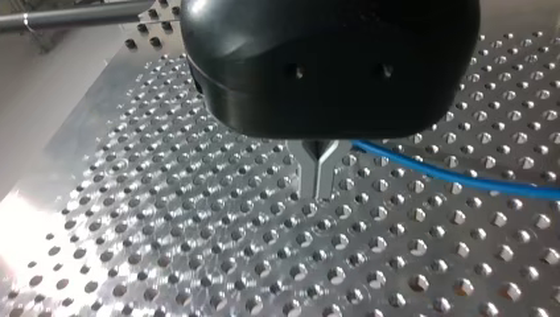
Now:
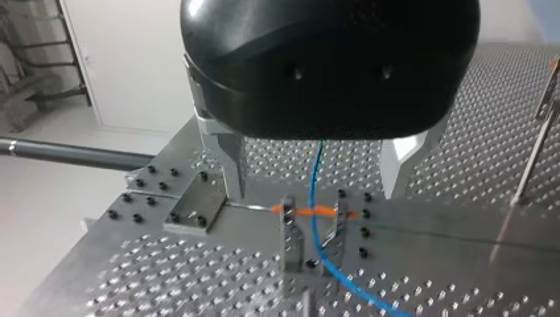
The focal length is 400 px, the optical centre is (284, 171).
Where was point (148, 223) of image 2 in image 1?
[166, 46]
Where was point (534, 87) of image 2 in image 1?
out of view
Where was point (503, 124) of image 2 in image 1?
out of view
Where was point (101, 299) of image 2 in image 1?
[133, 110]
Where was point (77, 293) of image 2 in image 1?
[109, 110]
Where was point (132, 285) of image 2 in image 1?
[161, 95]
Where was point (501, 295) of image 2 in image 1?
out of view
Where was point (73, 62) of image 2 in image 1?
out of view
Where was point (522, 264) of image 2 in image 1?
out of view
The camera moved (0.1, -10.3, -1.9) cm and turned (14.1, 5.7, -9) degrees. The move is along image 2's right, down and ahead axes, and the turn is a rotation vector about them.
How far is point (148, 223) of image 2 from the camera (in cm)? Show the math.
In image 1: (166, 46)
Lens distortion: small
Corrected for the turn = (166, 46) rotated by (-14.1, -5.7, 9) degrees = (142, 126)
Disparity in y = 126 - 223 = -97 px
Pixels from centre = 126 - 171 = -45 px
Depth = (focal length * move down - pixels from centre * move ahead) / disparity = (400 * (-10.3) - (-45) * (-1.9)) / (-97) = (-4120 - 85.5) / (-97) = -4205.5 / (-97) = 43.4 cm
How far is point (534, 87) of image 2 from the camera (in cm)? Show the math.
In image 1: out of view, so can't triangulate
Depth: about 72.0 cm
